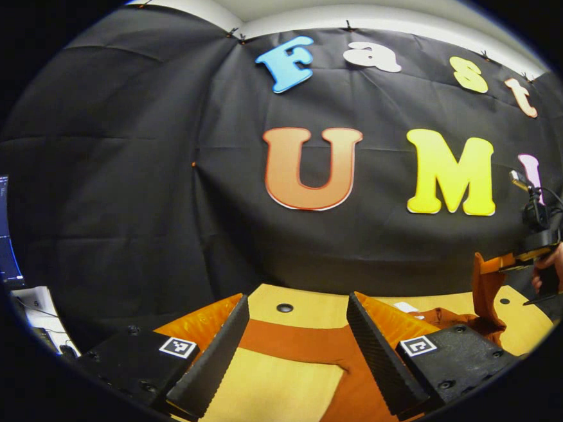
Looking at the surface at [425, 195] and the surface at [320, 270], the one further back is the surface at [320, 270].
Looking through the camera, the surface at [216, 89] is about 0.68 meters away.
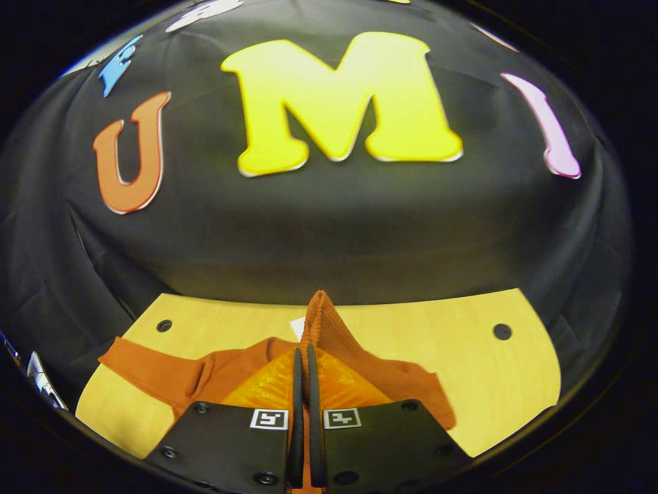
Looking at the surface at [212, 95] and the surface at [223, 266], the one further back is the surface at [223, 266].
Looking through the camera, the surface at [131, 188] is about 0.30 meters away.
